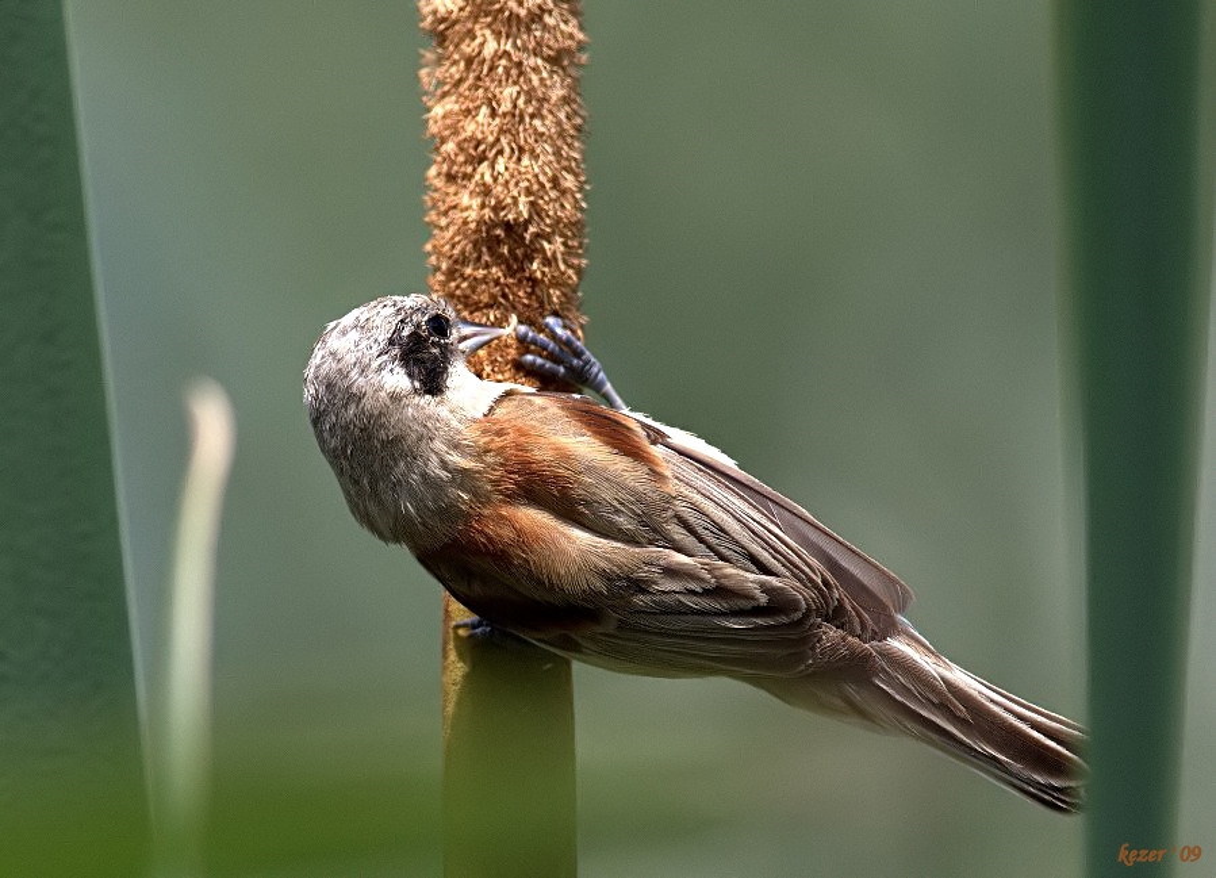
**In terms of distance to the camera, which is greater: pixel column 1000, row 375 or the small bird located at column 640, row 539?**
pixel column 1000, row 375

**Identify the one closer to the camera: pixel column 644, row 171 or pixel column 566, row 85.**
pixel column 566, row 85

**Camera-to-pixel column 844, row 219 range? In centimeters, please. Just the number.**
29.2

